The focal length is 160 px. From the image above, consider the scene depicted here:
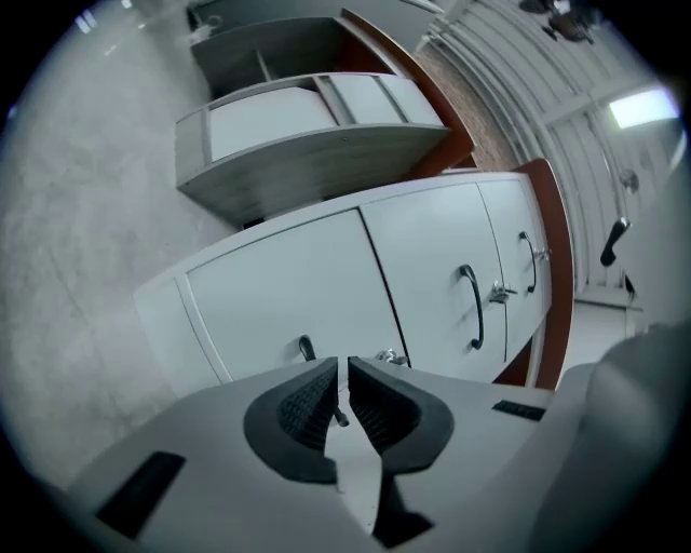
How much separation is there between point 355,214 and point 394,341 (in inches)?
5.05

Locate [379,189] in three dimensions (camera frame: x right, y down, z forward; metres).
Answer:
(0.034, -0.086, 0.145)

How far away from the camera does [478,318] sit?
15.7 cm

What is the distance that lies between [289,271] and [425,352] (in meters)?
0.16

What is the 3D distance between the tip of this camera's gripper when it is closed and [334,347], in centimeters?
3.7

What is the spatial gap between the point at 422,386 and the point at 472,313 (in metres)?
0.17

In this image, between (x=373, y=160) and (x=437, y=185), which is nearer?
(x=437, y=185)

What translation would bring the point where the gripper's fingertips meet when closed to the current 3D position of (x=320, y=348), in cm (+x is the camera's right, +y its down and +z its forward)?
(-3.0, 0.9, 2.9)

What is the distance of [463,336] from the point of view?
17.2 cm

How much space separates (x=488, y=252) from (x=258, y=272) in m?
0.27

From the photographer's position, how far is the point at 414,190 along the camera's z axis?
0.15 meters

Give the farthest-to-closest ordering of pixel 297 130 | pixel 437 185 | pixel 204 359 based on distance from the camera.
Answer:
pixel 297 130 > pixel 437 185 > pixel 204 359

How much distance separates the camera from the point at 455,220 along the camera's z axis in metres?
0.16

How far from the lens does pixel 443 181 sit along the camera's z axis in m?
0.16

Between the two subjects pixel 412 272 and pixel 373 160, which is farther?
pixel 373 160

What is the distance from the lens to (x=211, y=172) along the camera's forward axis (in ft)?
0.76

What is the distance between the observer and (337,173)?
0.45m

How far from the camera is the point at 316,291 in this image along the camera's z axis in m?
0.14

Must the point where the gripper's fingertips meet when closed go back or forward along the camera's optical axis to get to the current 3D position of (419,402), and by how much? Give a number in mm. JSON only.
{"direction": "back", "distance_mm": 59}

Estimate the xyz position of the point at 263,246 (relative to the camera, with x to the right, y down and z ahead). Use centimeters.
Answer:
(-6.8, -2.7, 12.8)

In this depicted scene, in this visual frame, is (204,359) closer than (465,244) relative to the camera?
Yes

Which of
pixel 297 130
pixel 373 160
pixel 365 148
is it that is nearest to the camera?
pixel 297 130

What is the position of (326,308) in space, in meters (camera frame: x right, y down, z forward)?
(-0.016, 0.026, 0.140)

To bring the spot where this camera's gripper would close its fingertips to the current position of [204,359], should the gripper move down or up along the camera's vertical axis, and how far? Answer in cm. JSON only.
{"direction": "down", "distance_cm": 2.3}

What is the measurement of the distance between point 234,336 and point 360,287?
12.1cm

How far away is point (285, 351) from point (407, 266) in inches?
5.45

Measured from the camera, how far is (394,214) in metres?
0.15
